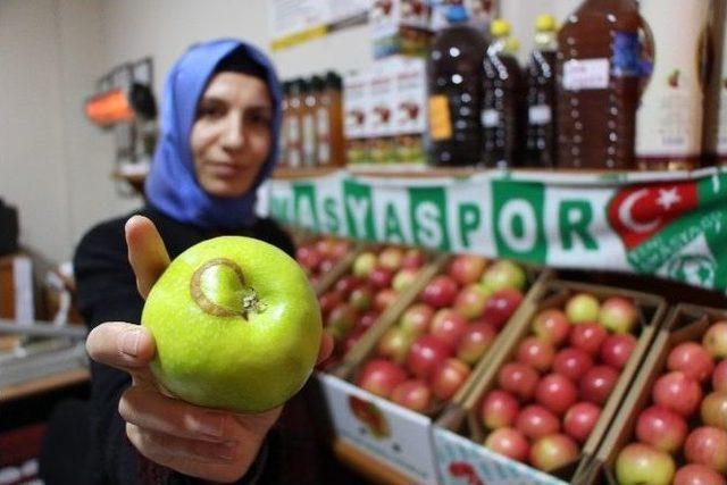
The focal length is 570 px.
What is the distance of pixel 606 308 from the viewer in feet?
3.34

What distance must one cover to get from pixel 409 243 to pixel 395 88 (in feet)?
1.24

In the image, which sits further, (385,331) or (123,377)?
(385,331)

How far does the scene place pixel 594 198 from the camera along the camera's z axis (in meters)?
0.98

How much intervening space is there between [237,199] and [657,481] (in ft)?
2.62

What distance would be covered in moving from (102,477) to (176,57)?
2.06 meters

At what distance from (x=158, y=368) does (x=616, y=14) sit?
34.0 inches

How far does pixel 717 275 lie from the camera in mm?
875

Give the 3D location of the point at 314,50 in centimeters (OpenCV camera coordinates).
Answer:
(-17, -67, 200)

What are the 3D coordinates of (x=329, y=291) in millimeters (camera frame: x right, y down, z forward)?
(-83, 121, 1421)

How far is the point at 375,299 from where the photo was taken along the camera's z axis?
1.37 meters

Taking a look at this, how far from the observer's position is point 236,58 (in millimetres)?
1012

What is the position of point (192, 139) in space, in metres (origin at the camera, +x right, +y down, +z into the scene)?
(-0.29, -0.18, 0.99)

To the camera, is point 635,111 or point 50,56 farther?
point 635,111

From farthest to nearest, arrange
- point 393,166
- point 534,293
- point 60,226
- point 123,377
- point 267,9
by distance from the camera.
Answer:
point 267,9 → point 393,166 → point 534,293 → point 60,226 → point 123,377

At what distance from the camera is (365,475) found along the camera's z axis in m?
1.14

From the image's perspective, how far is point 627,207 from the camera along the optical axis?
0.94 m

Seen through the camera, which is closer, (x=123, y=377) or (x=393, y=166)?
(x=123, y=377)

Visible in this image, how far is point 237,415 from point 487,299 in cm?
81

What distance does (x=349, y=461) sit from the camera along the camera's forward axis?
1.16 meters

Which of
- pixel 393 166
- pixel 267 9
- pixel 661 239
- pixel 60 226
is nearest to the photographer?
pixel 60 226

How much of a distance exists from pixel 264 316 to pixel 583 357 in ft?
2.57

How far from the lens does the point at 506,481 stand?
84cm
